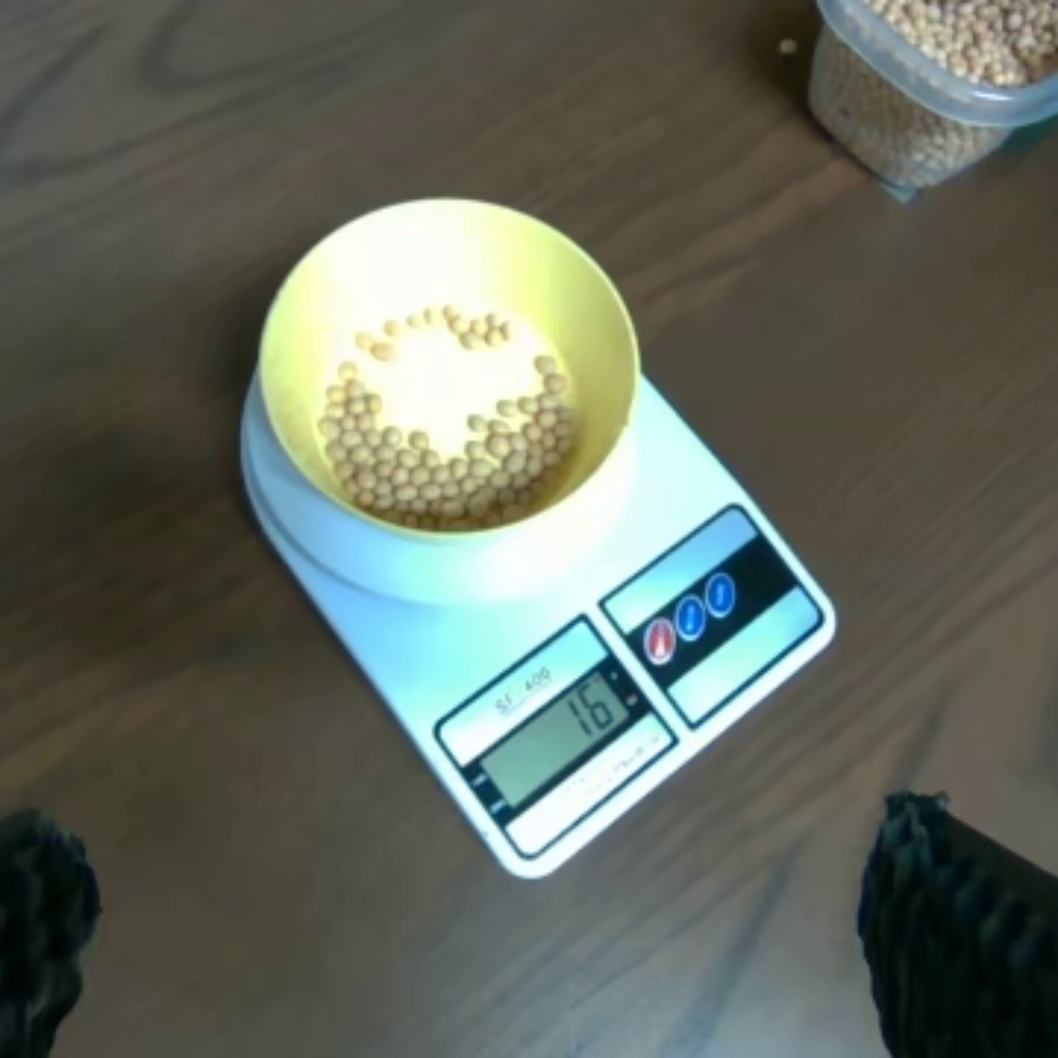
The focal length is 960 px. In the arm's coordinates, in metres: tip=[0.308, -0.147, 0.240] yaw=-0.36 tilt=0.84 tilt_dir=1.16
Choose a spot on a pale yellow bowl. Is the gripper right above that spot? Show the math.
Pale yellow bowl: pixel (439, 251)
Going straight down, the gripper lands at: (441, 902)
Offset right in the picture ≈ -0.006 m
Offset up in the picture ≈ 0.211 m
Picture right, in the arm's axes = (cos(yaw), sin(yaw)) = (cos(-0.36), sin(-0.36)) = (0.936, -0.352)
Picture up, in the arm's axes = (-sin(yaw), cos(yaw)) = (0.352, 0.936)
Move = offset right · picture right + offset up · picture up = -0.006 · (0.936, -0.352) + 0.211 · (0.352, 0.936) = (0.069, 0.200) m
New position = tip + move = (0.308, -0.147) + (0.069, 0.200) = (0.377, 0.053) m
Length of the move = √(0.069² + 0.200²) = 0.212 m
Lined up (within 0.02 m)? 0.212 ≥ 0.02, so no
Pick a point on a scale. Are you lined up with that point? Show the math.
Scale: pixel (565, 689)
Going straight down, the gripper lands at: (441, 902)
Offset right in the picture ≈ 0.042 m
Offset up in the picture ≈ 0.070 m
Picture right, in the arm's axes = (cos(yaw), sin(yaw)) = (cos(-0.36), sin(-0.36)) = (0.936, -0.352)
Picture up, in the arm's axes = (-sin(yaw), cos(yaw)) = (0.352, 0.936)
Move = offset right · picture right + offset up · picture up = 0.042 · (0.936, -0.352) + 0.070 · (0.352, 0.936) = (0.064, 0.051) m
New position = tip + move = (0.308, -0.147) + (0.064, 0.051) = (0.372, -0.096) m
Length of the move = √(0.064² + 0.051²) = 0.082 m
Lined up (within 0.02 m)? 0.082 ≥ 0.02, so no
